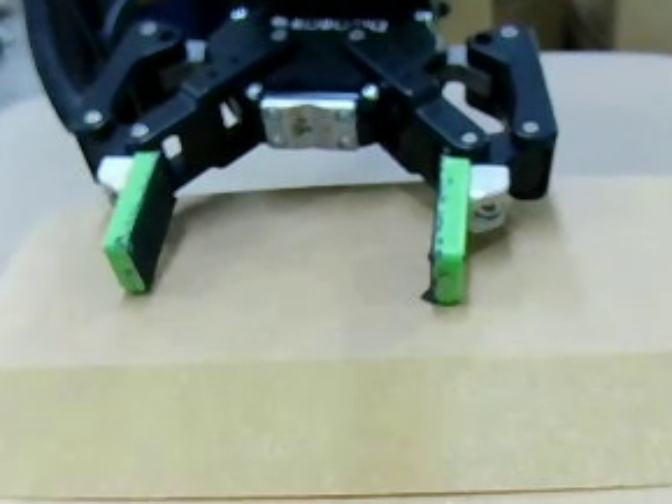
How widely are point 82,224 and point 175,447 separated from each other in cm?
12.6

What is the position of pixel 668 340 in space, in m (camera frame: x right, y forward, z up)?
(0.081, 0.193, -0.020)

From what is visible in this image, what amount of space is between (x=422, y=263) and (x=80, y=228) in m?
0.119

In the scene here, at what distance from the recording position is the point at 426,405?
18.6 cm

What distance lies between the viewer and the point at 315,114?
26.4 centimetres

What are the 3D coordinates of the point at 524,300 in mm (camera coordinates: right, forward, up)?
(51, 225, -13)

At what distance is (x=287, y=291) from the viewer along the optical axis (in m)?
0.238

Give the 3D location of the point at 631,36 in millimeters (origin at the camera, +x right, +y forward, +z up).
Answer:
(826, 2260, 634)

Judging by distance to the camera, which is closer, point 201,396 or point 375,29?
point 201,396

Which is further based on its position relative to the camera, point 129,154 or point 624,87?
point 624,87

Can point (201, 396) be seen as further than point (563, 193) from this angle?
No

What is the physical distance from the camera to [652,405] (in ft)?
0.579

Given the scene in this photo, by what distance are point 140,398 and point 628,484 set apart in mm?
113

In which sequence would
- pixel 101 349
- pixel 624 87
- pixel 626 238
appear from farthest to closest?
pixel 624 87 > pixel 626 238 > pixel 101 349

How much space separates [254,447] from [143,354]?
0.049m

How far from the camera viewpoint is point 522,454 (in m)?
0.169

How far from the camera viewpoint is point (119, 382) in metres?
0.201

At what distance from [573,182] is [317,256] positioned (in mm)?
91

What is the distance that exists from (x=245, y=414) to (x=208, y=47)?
5.49 inches

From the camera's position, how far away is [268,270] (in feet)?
0.815

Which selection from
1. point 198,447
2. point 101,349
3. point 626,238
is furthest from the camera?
point 626,238

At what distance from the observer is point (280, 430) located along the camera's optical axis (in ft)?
0.597

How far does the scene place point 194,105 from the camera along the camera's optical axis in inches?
10.24
